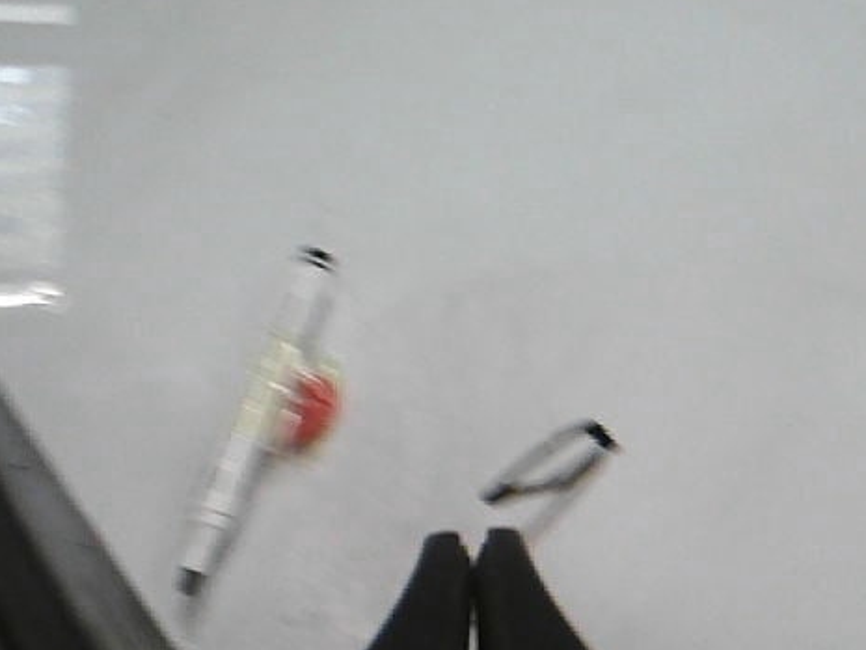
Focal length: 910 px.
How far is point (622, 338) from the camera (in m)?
0.316
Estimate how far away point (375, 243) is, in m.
0.385
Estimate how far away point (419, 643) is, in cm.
8.8
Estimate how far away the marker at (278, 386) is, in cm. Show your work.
Actual size: about 14.4 cm
Edge pixels: (198, 591), (330, 256)
Size in the image = sqrt((330 - 198)^2 + (591 - 256)^2) = 360 px
Distance from the camera = focal length * actual size / size in the image = 910 * 14.4 / 360 = 36.4 cm
